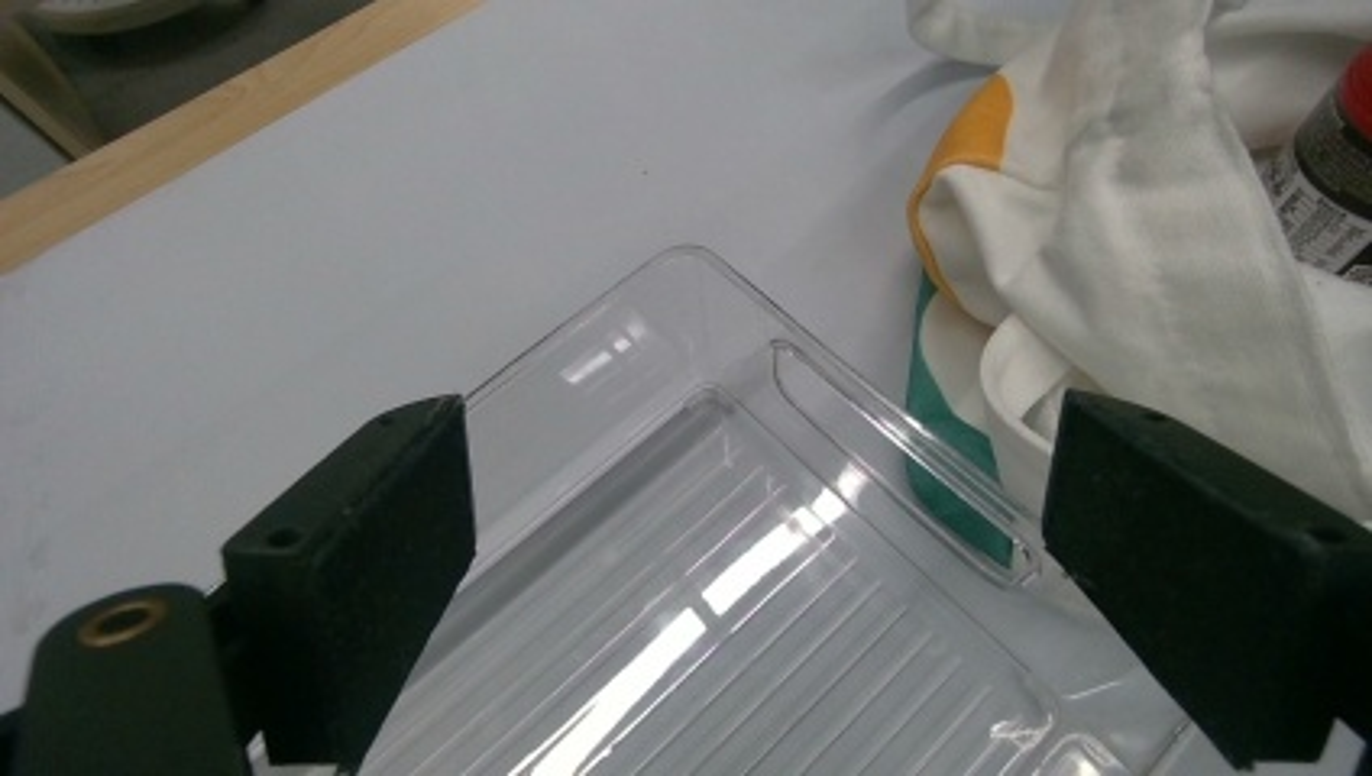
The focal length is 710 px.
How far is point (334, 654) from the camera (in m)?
0.068
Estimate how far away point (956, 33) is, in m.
0.316
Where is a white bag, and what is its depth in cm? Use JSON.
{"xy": [1121, 282], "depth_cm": 17.3}
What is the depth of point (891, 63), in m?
0.337
